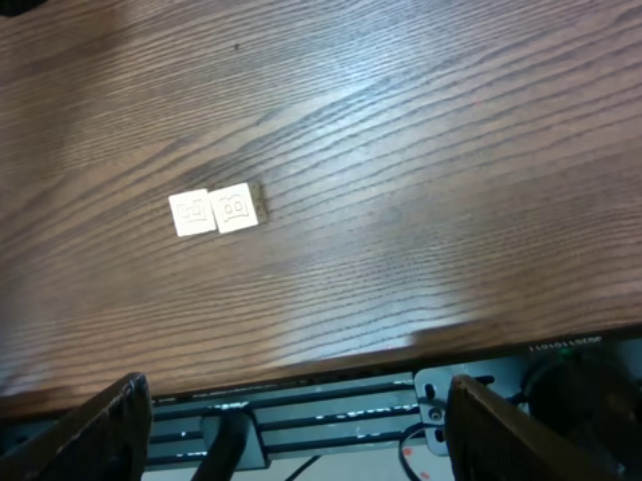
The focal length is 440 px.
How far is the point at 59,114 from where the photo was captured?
33.7 cm

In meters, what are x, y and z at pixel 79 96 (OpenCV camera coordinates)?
(-0.192, -0.115, 0.332)

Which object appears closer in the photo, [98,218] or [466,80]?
[466,80]

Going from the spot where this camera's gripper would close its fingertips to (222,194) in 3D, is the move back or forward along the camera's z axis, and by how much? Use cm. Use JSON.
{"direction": "forward", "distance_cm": 20.5}

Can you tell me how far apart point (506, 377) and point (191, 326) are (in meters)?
0.237

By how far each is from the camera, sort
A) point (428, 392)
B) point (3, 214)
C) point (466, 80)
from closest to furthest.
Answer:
point (466, 80), point (428, 392), point (3, 214)

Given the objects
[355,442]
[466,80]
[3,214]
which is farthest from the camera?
[3,214]

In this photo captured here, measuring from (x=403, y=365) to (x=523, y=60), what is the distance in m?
0.220

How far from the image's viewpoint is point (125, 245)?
0.352 m

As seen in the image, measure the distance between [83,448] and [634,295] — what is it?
0.343 metres

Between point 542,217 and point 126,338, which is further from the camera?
point 126,338

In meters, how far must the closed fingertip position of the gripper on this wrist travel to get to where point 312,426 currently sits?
0.268

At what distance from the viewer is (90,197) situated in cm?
34.7

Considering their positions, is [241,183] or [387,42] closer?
[387,42]

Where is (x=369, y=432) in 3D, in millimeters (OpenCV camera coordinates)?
(37, 145, 330)

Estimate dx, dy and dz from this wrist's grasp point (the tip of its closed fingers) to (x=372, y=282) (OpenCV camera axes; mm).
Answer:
(44, -3, 233)

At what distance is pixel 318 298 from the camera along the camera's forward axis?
336 mm

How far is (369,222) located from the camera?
31.9 centimetres

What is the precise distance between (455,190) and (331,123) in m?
0.099

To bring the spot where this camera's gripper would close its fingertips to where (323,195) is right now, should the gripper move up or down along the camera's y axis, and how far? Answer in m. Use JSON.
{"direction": "up", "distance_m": 0.067}

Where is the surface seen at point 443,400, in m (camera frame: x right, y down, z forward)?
(0.086, 0.113, 0.312)

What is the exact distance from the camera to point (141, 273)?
35.4 centimetres

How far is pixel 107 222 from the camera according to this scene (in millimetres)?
350

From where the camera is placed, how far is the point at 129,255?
353 millimetres

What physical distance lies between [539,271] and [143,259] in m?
0.301

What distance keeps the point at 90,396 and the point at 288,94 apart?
32.1cm

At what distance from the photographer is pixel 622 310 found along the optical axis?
30.6cm
